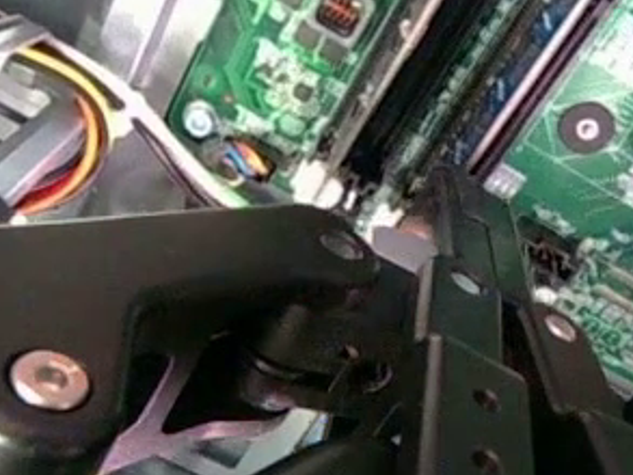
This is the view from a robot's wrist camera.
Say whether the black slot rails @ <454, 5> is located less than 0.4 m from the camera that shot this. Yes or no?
yes
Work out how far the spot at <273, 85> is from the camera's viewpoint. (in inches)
7.5 in
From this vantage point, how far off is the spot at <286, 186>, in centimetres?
20.0 cm
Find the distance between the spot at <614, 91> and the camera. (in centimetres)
17.8 cm
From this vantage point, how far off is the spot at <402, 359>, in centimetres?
10.6 cm
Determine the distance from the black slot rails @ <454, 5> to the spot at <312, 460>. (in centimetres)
11.2 cm
